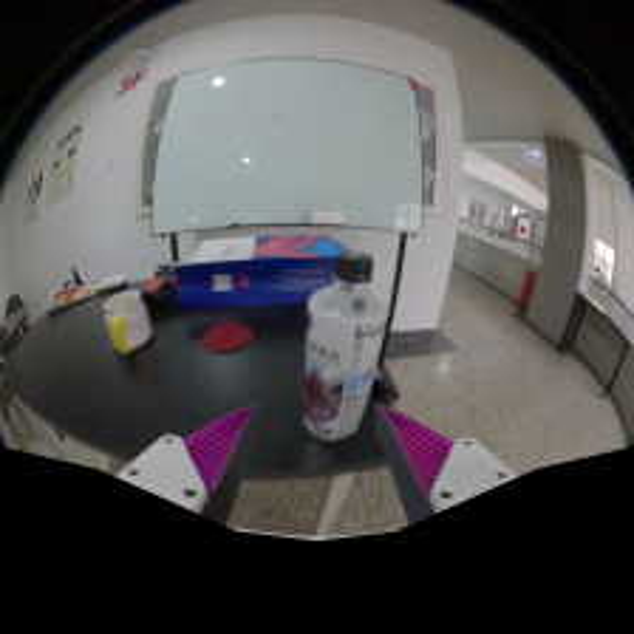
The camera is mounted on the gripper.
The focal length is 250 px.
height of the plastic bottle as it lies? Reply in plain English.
As it sits, the plastic bottle is 0.19 m tall.
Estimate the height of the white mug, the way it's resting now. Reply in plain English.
The white mug rises 0.08 m from the work surface.
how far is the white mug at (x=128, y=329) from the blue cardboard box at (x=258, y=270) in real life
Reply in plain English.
The blue cardboard box at (x=258, y=270) and the white mug at (x=128, y=329) are 0.30 m apart.
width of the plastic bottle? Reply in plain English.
The plastic bottle is approximately 0.06 m in width.
